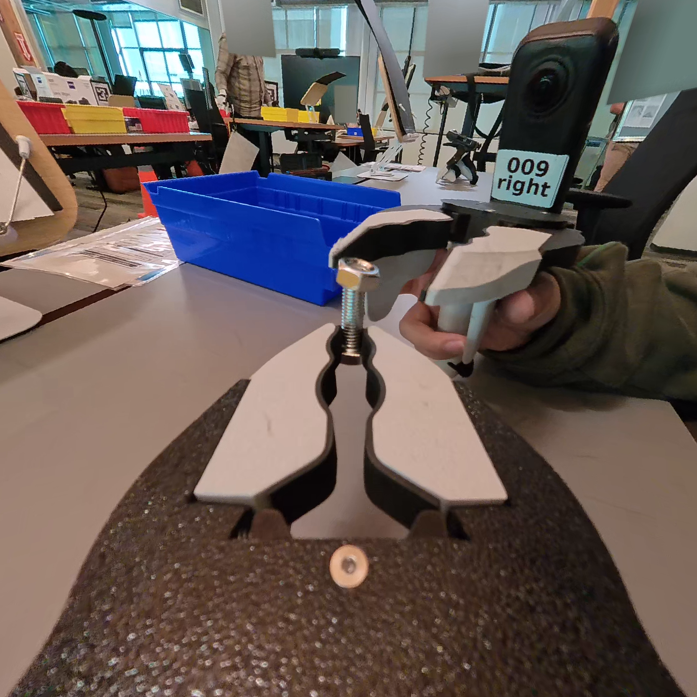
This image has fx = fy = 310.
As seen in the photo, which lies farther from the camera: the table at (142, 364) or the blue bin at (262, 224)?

The blue bin.

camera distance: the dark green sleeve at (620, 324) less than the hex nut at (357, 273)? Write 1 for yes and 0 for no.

0

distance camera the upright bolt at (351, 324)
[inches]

Roughly 5.2 in.

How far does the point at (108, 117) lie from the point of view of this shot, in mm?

Roughly 1504 mm.

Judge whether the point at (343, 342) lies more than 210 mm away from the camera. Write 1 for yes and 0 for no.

0

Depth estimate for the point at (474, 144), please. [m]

Roughly 1.133 m.

